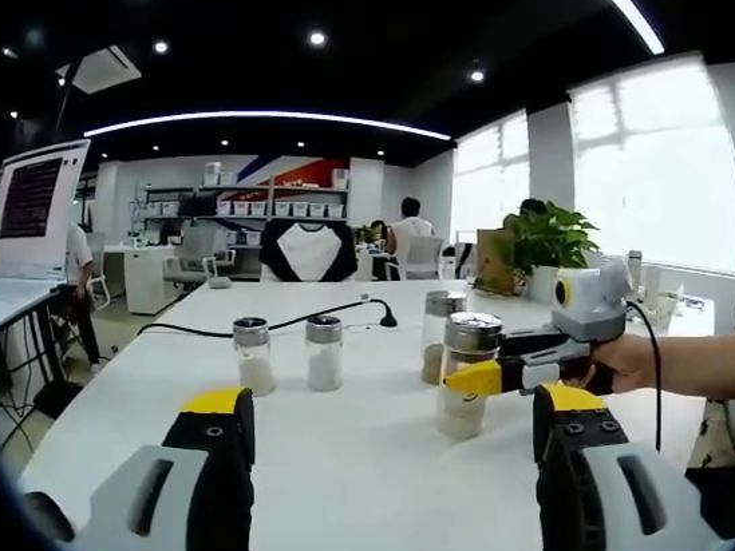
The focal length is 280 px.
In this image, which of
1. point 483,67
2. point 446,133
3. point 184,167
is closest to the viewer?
point 483,67

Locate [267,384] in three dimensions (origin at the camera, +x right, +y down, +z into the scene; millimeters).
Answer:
(-124, 132, 309)

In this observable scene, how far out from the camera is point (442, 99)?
9.705 ft

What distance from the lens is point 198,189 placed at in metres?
4.282

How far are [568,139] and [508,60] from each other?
0.993 m

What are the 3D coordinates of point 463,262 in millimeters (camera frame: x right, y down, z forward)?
(745, -97, 2093)

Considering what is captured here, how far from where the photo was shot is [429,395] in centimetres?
32.5

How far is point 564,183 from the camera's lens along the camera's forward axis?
214.7cm

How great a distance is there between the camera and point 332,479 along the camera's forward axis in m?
0.186

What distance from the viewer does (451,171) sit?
4.212 meters

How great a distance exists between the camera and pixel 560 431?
63 mm

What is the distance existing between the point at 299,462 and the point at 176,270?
3167mm

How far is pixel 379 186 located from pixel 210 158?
11.226ft

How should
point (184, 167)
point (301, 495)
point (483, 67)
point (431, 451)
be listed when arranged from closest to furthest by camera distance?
point (301, 495)
point (431, 451)
point (483, 67)
point (184, 167)

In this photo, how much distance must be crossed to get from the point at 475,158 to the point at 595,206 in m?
2.160

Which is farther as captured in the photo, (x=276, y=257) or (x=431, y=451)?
(x=276, y=257)

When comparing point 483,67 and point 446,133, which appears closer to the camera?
point 483,67

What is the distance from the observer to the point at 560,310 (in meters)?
0.226

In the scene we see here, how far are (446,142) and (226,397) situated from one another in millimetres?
4897

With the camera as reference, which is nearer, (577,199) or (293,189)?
(577,199)

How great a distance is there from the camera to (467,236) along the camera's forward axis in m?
3.883

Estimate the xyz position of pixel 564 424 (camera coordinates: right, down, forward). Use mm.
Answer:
(63, 50, 66)

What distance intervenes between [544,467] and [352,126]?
495.5 cm
